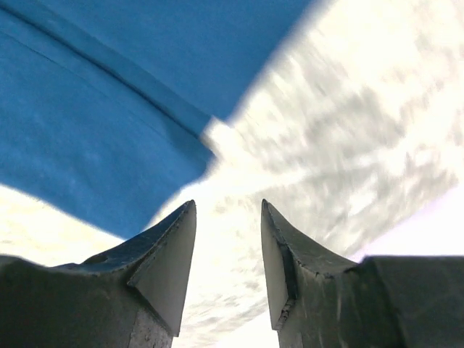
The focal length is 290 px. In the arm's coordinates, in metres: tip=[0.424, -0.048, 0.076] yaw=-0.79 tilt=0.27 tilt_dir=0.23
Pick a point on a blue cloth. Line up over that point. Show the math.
Blue cloth: at (113, 86)
Spot straight below the gripper: (217, 144)
Error right in the image ≈ -0.059 m
Error up in the image ≈ 0.046 m
Image right, in the arm's axes = (cos(yaw), sin(yaw)) = (cos(-0.79), sin(-0.79)) = (0.704, -0.710)
Image up, in the arm's axes = (-sin(yaw), cos(yaw)) = (0.710, 0.704)
Move = error right * image right + error up * image up = -0.059 * (0.704, -0.710) + 0.046 * (0.710, 0.704) = (-0.009, 0.074) m
New position = tip + move = (0.424, -0.048) + (-0.009, 0.074) = (0.415, 0.026) m
Distance to move = sqrt((-0.009)^2 + 0.074^2) = 0.075 m
Lined up already (within 0.02 m)? 0.075 >= 0.02, so no
